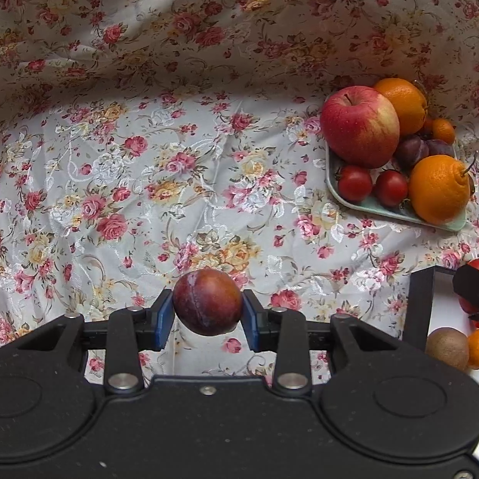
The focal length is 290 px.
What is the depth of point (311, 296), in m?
0.226
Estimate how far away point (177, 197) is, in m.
0.258
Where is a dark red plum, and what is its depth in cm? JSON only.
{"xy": [208, 301], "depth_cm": 12.7}
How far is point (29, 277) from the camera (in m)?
0.240
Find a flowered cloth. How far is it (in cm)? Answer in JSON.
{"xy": [91, 194], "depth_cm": 26.4}
